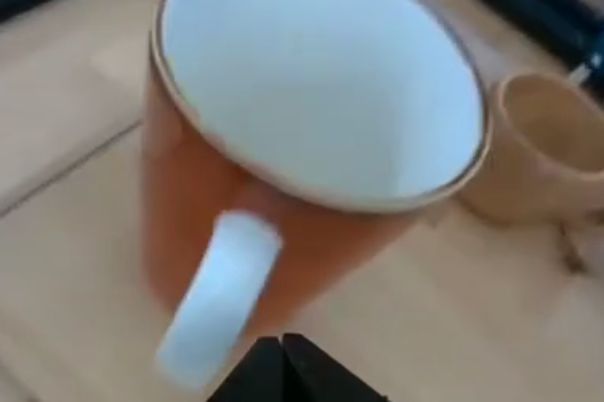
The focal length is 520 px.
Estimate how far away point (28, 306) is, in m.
0.207
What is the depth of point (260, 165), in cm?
11.2
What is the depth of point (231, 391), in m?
0.078
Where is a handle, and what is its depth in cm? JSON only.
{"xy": [245, 244], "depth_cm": 12.0}
